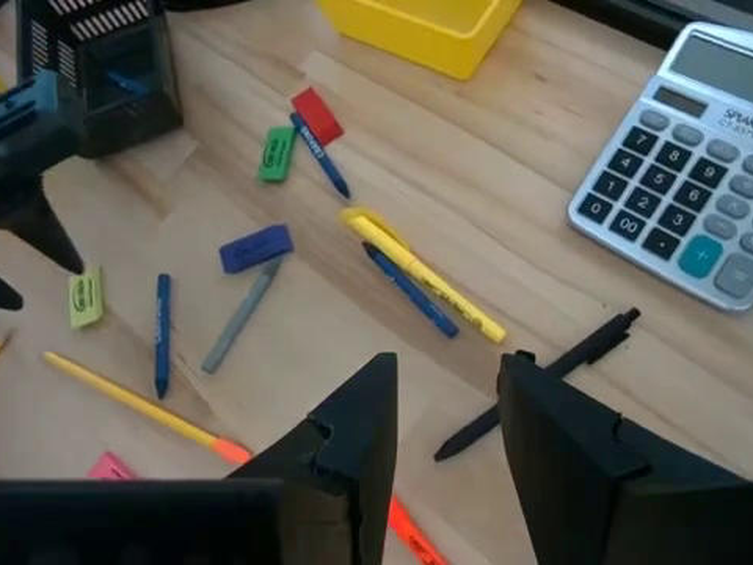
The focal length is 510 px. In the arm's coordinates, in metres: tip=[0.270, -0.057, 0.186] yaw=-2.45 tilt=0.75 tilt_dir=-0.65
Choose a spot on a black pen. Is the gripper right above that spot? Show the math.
Black pen: at (609, 335)
Going straight down, the gripper lands at: (496, 442)
Gap right in the picture ≈ 0.069 m
Gap up in the picture ≈ 0.058 m
Picture right, in the arm's axes = (cos(yaw), sin(yaw)) = (cos(-2.45), sin(-2.45)) = (-0.770, -0.638)
Picture up, in the arm's axes = (-sin(yaw), cos(yaw)) = (0.638, -0.770)
Move = gap right × picture right + gap up × picture up = 0.069 × (-0.770, -0.638) + 0.058 × (0.638, -0.770) = (-0.016, -0.089) m
Goal = tip + move = (0.270, -0.057) + (-0.016, -0.089) = (0.254, -0.146) m
Length of the move = √((-0.016)² + (-0.089)²) = 0.090 m
Lined up (within 0.02 m)? 0.090 ≥ 0.02, so no
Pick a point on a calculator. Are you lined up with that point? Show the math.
Calculator: at (749, 124)
Going straight down, the gripper lands at: (496, 442)
Gap right in the picture ≈ 0.161 m
Gap up in the picture ≈ 0.177 m
Picture right, in the arm's axes = (cos(yaw), sin(yaw)) = (cos(-2.45), sin(-2.45)) = (-0.770, -0.638)
Picture up, in the arm's axes = (-sin(yaw), cos(yaw)) = (0.638, -0.770)
Move = gap right × picture right + gap up × picture up = 0.161 × (-0.770, -0.638) + 0.177 × (0.638, -0.770) = (-0.011, -0.239) m
Goal = tip + move = (0.270, -0.057) + (-0.011, -0.239) = (0.259, -0.296) m
Length of the move = √((-0.011)² + (-0.239)²) = 0.239 m
Lined up (within 0.02 m)? 0.239 ≥ 0.02, so no
